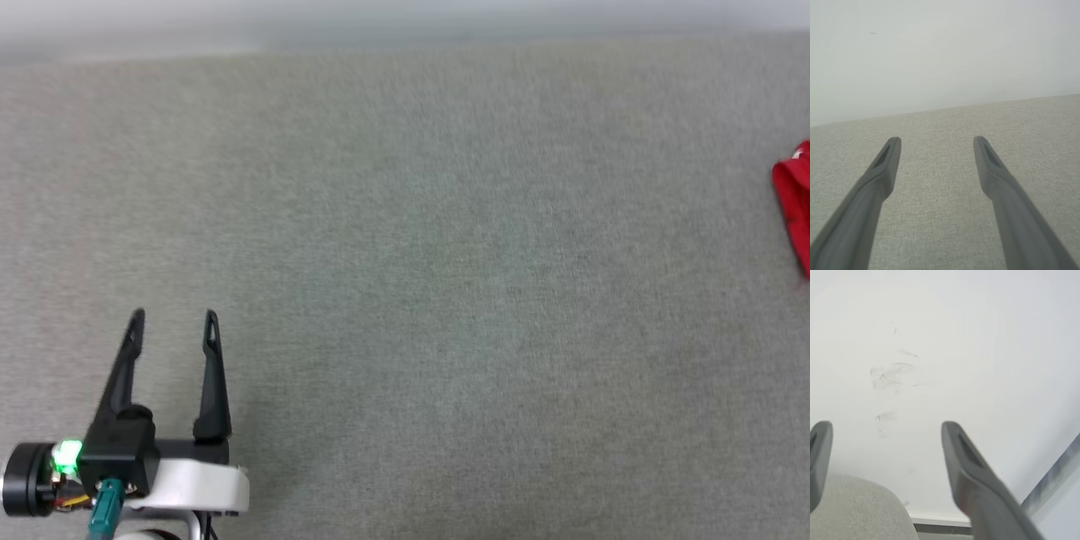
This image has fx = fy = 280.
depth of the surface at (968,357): 56.6 centimeters
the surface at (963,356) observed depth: 56.2 centimeters
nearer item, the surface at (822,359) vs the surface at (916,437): The surface at (822,359)
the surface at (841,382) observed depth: 50.4 centimeters
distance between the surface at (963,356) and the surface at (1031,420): 25.1 centimeters
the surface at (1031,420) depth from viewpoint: 70.2 centimeters
